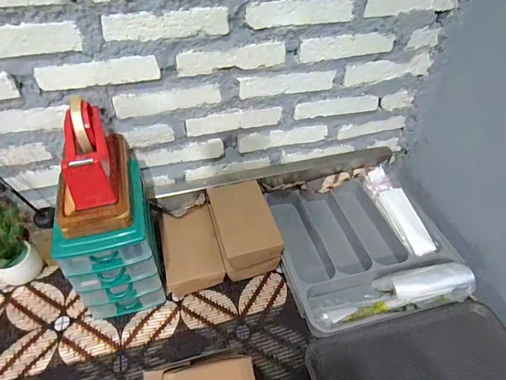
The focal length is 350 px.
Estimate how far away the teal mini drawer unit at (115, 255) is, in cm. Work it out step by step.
Edges: (129, 162), (163, 302)
Real size ≈ 25.8 cm
Size in the image = sqrt((163 - 129)^2 + (302 - 162)^2) = 144 px
Depth = focal length * real size / size in the image = 350 * 25.8 / 144 = 62.7 cm
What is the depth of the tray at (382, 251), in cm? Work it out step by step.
Edges: (299, 314), (472, 271)
Real size ≈ 36.6 cm
Size in the image = sqrt((472 - 299)^2 + (314 - 271)^2) = 178 px
Depth = focal length * real size / size in the image = 350 * 36.6 / 178 = 72.0 cm
